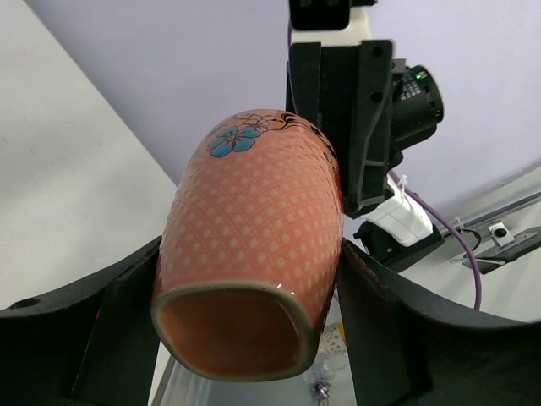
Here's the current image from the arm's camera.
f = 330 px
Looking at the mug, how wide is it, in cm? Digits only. 6.2
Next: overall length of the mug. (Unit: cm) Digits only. 11.7
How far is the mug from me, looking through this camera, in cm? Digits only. 9.7
